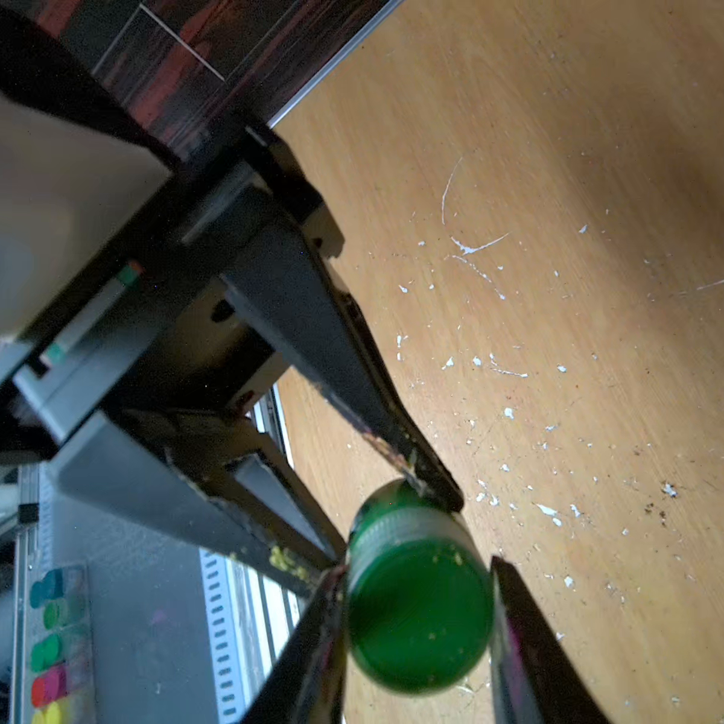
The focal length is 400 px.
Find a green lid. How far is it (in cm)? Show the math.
Location: (420, 579)
Endpoints: (348, 590), (490, 590)
Size in pixels = 490 - 348 = 142 px
Physical size ≈ 2.9 cm
Depth = focal length × physical size / size in pixels = 400 × 2.9 / 142 = 8.2 cm
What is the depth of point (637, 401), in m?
0.29
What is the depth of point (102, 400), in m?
0.09
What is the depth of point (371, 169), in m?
0.45
